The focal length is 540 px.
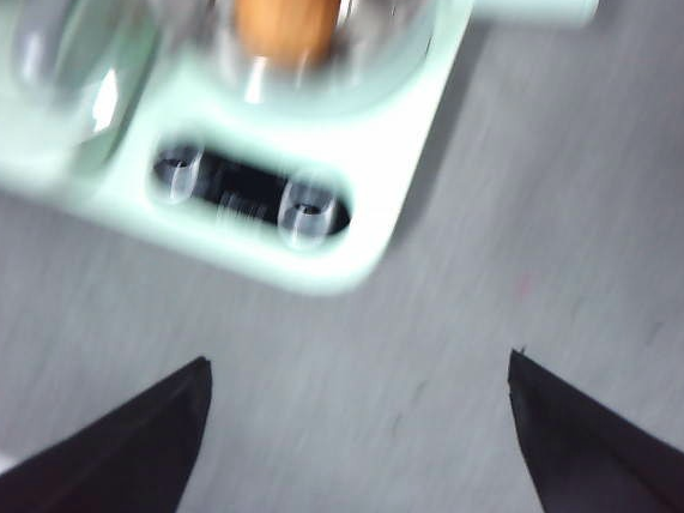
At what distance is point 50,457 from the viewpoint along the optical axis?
0.083m

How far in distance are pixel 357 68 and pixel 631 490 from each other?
0.226m

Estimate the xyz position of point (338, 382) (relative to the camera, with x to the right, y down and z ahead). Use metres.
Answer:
(-0.002, 0.088, 0.380)

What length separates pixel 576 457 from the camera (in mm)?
91

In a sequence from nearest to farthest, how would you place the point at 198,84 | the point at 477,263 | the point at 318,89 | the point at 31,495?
the point at 31,495, the point at 318,89, the point at 198,84, the point at 477,263

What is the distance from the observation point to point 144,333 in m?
0.395

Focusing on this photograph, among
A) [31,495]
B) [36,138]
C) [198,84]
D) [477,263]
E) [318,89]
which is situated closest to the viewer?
[31,495]

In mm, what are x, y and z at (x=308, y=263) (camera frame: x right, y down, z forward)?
(-21, 4, 335)

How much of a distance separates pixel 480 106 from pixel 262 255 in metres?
0.192

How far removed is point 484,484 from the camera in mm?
365

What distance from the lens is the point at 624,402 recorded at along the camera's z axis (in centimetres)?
36.2

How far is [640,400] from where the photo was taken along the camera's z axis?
0.362m

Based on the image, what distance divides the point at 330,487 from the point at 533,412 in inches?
11.82

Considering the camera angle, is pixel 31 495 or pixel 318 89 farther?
pixel 318 89

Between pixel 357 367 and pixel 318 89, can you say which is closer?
pixel 318 89

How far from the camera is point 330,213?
320 millimetres

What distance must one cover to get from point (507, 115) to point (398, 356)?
19.0cm

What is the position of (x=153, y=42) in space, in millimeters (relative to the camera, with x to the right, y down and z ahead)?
(-120, -137, 348)

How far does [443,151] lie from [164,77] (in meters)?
0.196

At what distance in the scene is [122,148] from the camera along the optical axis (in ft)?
1.154

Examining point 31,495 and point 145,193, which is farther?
point 145,193

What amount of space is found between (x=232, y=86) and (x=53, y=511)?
0.812ft

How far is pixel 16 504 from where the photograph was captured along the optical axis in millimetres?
72
